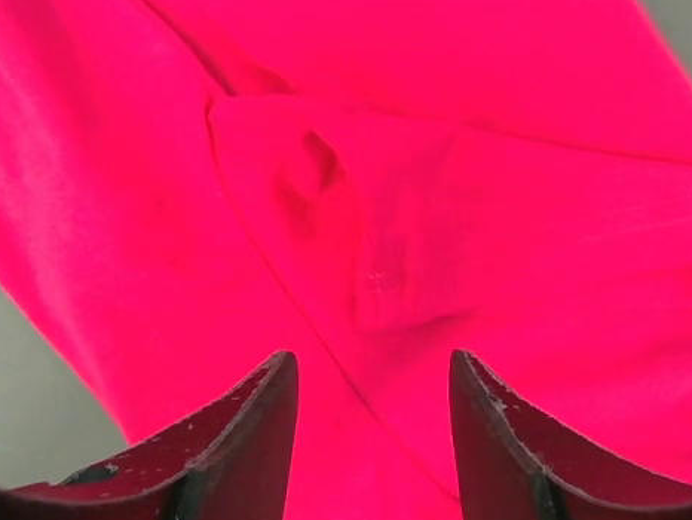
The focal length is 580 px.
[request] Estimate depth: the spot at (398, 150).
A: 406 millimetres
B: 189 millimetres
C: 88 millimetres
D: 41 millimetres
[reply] B: 189 millimetres
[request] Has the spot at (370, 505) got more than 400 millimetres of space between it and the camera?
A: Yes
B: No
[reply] B: No
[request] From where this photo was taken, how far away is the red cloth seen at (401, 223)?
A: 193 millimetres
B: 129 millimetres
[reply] A: 193 millimetres
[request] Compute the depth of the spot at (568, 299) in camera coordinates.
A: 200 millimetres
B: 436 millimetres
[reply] A: 200 millimetres
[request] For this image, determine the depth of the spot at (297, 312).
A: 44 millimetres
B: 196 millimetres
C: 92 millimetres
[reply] B: 196 millimetres
